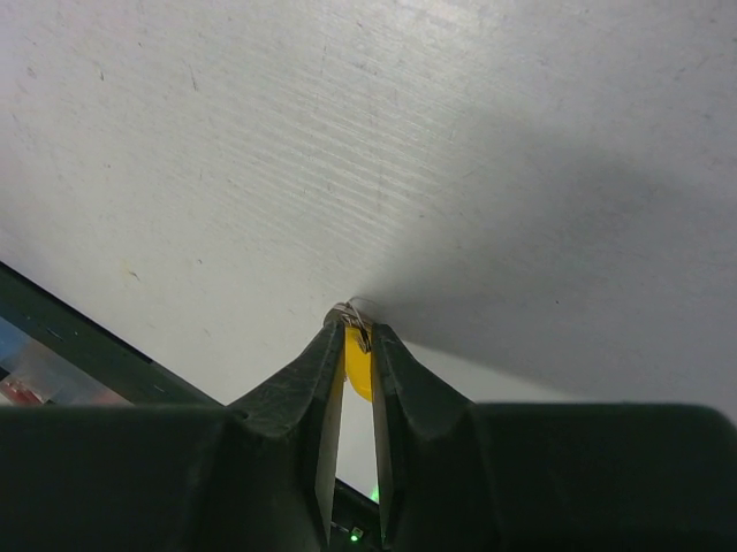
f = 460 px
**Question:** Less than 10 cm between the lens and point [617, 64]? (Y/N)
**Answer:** Y

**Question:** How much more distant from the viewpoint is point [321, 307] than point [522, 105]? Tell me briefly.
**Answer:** Estimated 7.9 cm.

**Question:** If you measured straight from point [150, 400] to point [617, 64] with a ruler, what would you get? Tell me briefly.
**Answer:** Straight line: 43.0 cm.

